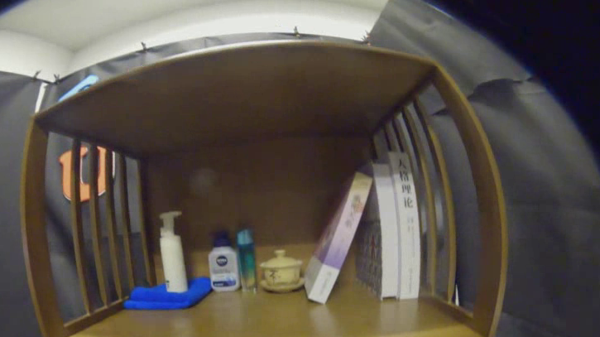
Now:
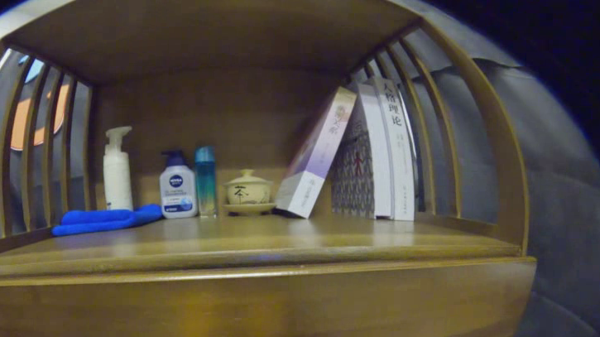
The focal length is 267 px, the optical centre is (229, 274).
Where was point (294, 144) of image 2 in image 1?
[320, 222]
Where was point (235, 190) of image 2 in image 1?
[270, 272]
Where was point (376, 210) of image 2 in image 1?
[383, 294]
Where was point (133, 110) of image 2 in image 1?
[179, 183]
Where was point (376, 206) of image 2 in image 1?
[383, 291]
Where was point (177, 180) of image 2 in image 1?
[222, 260]
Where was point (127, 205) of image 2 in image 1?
[183, 284]
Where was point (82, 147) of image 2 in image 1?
[139, 213]
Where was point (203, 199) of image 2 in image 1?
[244, 276]
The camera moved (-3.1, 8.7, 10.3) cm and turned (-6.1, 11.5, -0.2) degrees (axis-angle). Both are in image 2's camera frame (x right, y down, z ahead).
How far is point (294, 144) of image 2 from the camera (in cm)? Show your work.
Same point in image 1: (320, 222)
Lens distortion: too large to triangulate
Depth ~ 42.3 cm
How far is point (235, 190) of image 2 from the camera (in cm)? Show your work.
Same point in image 1: (270, 272)
Lens distortion: too large to triangulate
Depth ~ 38.5 cm
